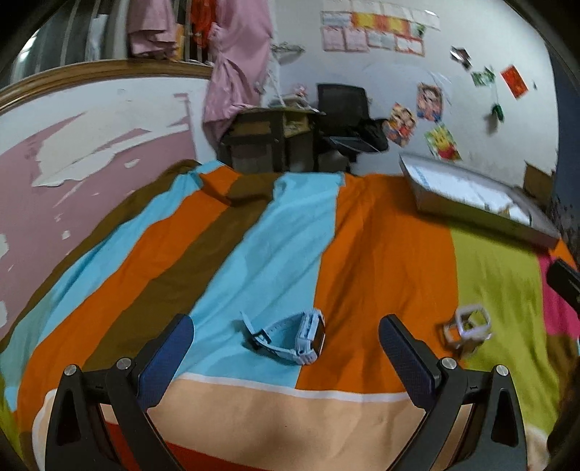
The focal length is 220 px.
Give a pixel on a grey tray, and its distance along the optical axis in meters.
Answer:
[471, 210], 0.231 meters

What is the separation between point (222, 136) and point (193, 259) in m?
0.84

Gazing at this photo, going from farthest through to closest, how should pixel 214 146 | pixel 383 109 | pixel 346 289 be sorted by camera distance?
pixel 383 109
pixel 214 146
pixel 346 289

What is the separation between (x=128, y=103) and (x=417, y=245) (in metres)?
0.90

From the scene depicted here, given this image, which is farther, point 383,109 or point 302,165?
point 302,165

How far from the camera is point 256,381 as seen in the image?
185 mm

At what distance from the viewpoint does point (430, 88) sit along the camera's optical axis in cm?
129.7

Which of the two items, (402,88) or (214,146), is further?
(402,88)

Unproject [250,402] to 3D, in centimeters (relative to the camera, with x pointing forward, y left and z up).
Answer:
(16.3, 3.2, -13.2)

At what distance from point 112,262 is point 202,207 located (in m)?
0.31

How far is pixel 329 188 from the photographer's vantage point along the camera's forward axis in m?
0.52

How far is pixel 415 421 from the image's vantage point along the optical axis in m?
0.12

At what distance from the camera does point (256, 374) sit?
0.640ft

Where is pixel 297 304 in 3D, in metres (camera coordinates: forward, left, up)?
(0.261, -0.012, -0.062)

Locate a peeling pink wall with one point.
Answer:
(73, 170)

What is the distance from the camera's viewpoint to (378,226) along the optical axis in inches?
11.39

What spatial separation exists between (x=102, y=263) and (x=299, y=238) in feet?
1.56

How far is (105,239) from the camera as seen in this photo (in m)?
0.46

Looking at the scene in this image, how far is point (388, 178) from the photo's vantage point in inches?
16.11

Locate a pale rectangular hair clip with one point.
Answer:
(468, 328)

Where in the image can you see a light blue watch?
(290, 335)
